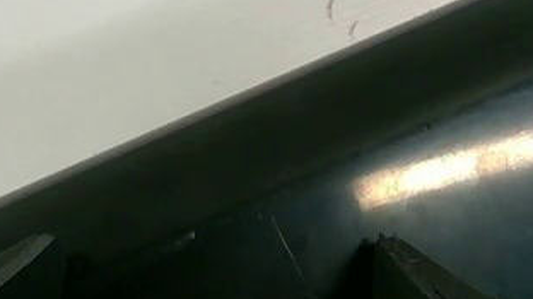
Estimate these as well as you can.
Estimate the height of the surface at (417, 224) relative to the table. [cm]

17.9

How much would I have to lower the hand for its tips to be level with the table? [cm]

18.0

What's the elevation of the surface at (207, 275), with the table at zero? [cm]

17.8

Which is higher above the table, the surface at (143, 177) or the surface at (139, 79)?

surface at (143, 177)

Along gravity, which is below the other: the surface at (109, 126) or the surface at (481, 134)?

surface at (109, 126)

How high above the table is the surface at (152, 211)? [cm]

17.5

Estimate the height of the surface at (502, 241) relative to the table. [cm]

17.9

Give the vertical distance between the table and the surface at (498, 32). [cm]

17.4

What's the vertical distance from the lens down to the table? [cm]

33.1

